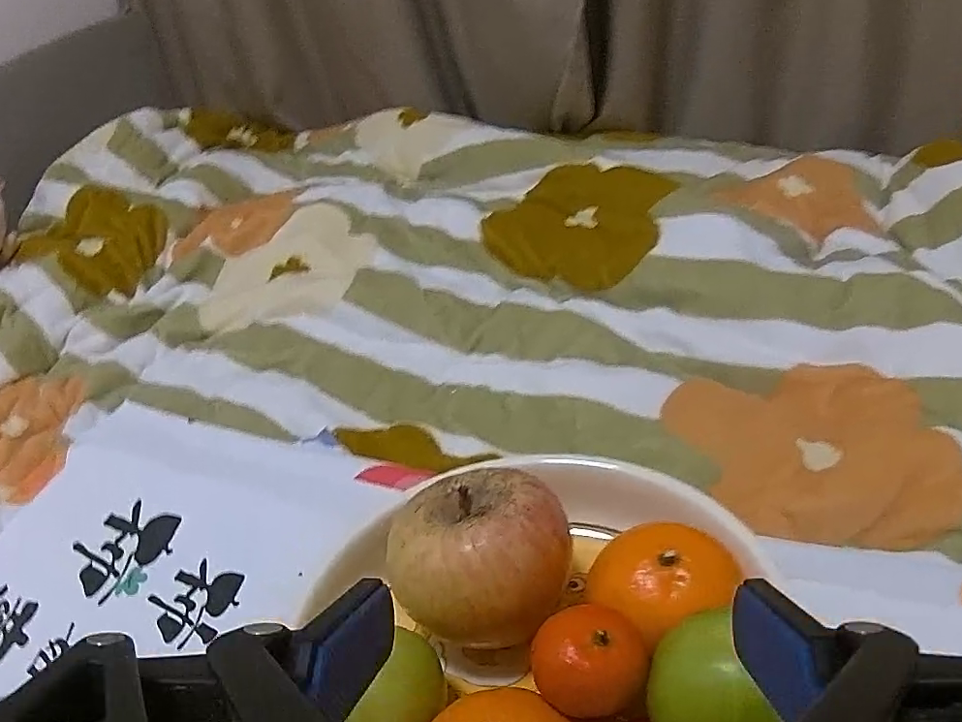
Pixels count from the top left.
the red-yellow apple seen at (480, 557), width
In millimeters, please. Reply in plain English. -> Maybe 69 mm.
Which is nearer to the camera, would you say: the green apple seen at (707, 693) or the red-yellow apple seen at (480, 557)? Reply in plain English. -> The green apple is nearer the lens.
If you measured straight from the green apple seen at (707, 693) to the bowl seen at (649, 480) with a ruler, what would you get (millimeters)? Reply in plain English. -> I get 124 mm.
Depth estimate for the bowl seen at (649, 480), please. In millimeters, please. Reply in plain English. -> 315 mm from the camera.
